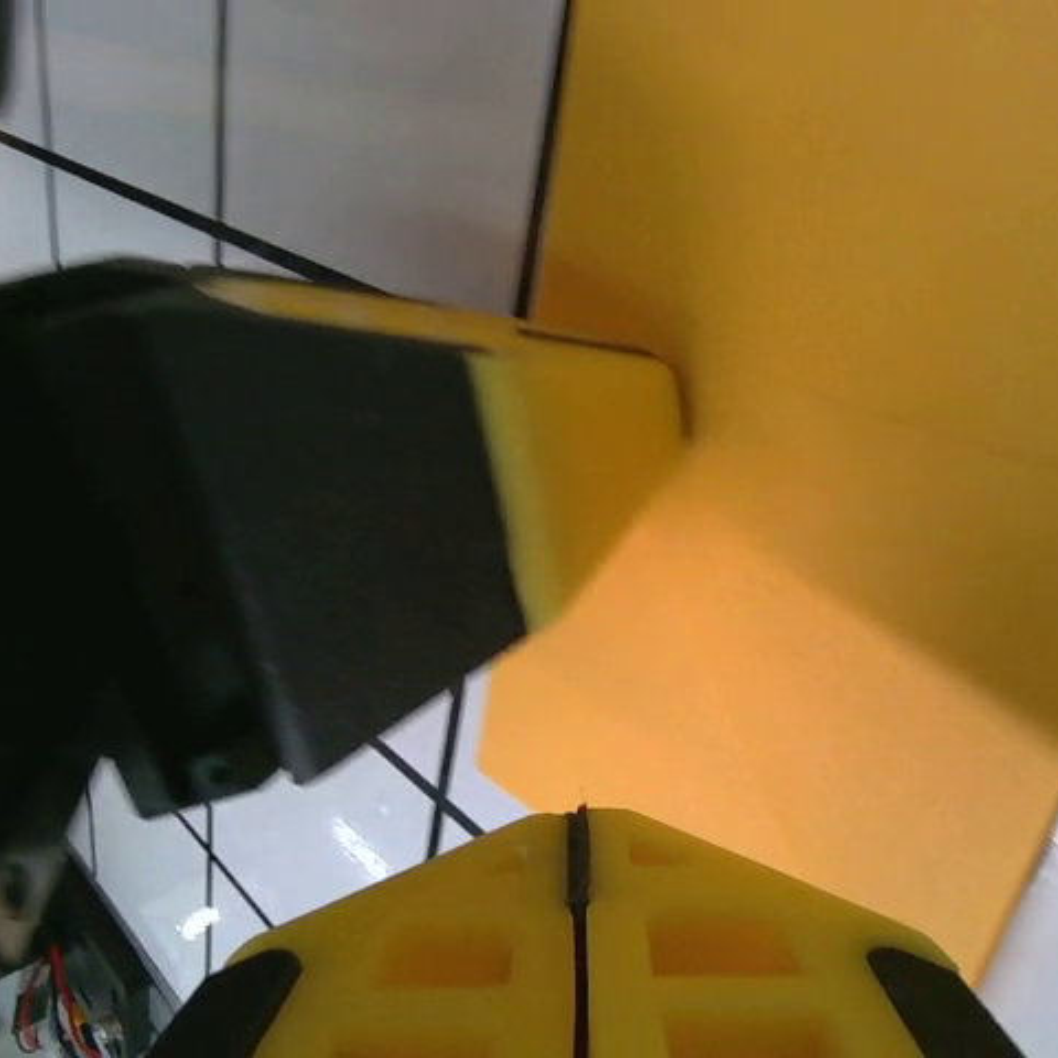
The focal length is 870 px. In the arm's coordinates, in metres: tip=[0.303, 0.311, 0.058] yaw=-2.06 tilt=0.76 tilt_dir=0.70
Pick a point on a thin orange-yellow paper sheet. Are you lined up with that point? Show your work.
Thin orange-yellow paper sheet: pixel (937, 247)
Spot straight below the gripper: (793, 719)
Error right in the picture ≈ 0.017 m
Error up in the picture ≈ 0.064 m
Picture right, in the arm's axes = (cos(yaw), sin(yaw)) = (cos(-2.06), sin(-2.06)) = (-0.470, -0.883)
Picture up, in the arm's axes = (-sin(yaw), cos(yaw)) = (0.883, -0.470)
Move = error right × picture right + error up × picture up = 0.017 × (-0.470, -0.883) + 0.064 × (0.883, -0.470) = (0.049, -0.045) m
Goal = tip + move = (0.303, 0.311) + (0.049, -0.045) = (0.352, 0.266) m
Distance to move = √(0.049² + (-0.045)²) = 0.067 m
Lined up (within 0.02 m)? 0.067 ≥ 0.02, so no
